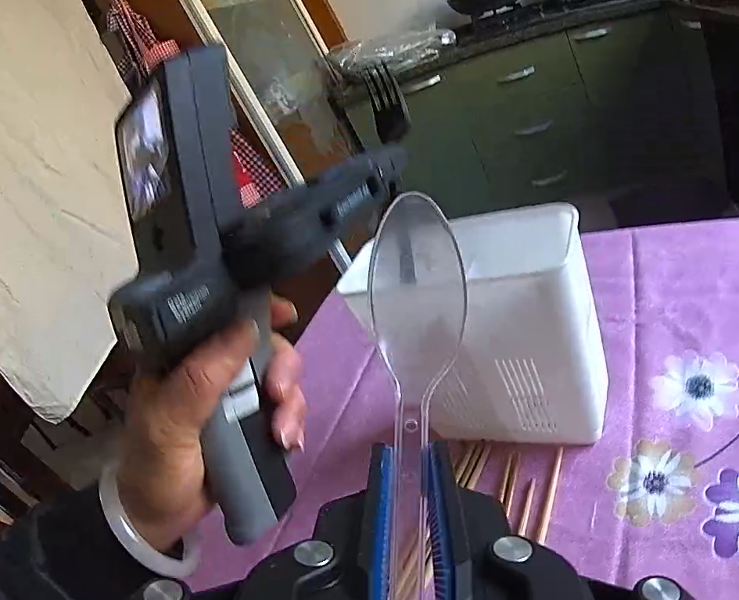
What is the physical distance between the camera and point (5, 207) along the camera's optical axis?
0.808 metres

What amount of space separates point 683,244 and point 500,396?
0.280 meters

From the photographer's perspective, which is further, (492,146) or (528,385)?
(492,146)

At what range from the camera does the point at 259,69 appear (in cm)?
133.8

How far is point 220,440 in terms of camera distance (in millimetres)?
194

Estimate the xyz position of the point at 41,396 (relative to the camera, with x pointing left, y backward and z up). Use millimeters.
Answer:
(686, -816, -181)

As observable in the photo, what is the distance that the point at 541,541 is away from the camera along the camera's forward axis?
261 mm

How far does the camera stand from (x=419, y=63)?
165.2cm

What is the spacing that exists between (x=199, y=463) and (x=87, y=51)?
1398 millimetres

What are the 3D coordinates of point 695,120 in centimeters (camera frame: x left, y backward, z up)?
(-120.6, -142.4, 71.5)

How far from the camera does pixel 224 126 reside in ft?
0.562

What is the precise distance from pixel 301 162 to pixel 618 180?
123.7 centimetres

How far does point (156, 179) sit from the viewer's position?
0.170 m

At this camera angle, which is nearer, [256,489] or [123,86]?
[256,489]

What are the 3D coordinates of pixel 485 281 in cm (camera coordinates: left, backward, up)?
(-5.8, -23.8, 1.0)

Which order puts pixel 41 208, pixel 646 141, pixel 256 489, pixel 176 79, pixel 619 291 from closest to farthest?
pixel 176 79
pixel 256 489
pixel 619 291
pixel 41 208
pixel 646 141

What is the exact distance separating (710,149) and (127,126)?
1874mm

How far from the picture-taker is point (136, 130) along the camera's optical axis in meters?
0.185

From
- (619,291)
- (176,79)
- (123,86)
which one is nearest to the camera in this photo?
(176,79)

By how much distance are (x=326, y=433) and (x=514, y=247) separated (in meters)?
0.272

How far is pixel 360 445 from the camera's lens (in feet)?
1.340

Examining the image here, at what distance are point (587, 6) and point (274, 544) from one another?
6.108ft
